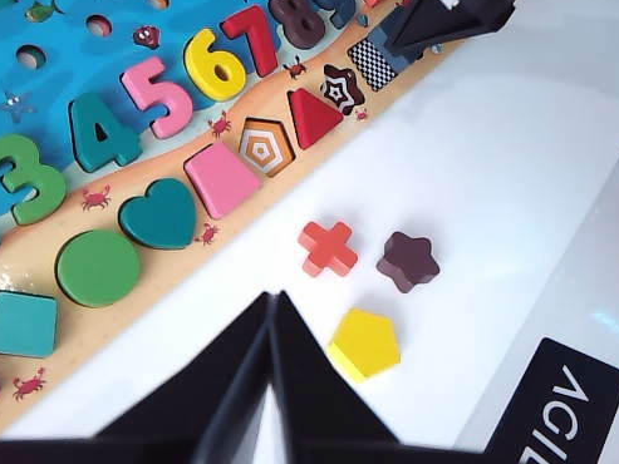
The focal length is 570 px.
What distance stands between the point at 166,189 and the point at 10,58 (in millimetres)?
104

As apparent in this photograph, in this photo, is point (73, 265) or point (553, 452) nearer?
point (73, 265)

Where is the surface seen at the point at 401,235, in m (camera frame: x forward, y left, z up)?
(0.343, -0.055, -0.002)

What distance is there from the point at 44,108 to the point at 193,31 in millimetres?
101

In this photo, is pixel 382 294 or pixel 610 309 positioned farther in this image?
pixel 610 309

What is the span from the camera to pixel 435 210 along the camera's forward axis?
1.239 feet

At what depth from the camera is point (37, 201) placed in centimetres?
28.6

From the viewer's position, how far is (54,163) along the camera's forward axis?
0.972 ft

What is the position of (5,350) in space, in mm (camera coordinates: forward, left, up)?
(260, 137, -54)

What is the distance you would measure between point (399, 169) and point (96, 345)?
216 millimetres

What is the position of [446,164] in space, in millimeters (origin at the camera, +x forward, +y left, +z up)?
(396, -95, 47)

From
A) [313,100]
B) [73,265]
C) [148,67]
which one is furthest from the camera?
[313,100]

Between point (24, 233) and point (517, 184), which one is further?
point (517, 184)

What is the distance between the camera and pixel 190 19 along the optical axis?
1.135 ft

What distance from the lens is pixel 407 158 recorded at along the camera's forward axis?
0.387 meters

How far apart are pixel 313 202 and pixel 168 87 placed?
0.355ft

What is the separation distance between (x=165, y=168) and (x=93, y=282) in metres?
0.076

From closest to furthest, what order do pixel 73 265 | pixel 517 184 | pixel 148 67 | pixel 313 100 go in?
pixel 73 265
pixel 148 67
pixel 313 100
pixel 517 184

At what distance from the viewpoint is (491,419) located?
13.40 inches

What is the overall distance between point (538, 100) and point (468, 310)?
20.3 centimetres

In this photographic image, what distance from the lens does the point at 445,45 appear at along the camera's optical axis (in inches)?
17.68

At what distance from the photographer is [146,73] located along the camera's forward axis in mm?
322

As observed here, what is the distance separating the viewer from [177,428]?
0.227 ft
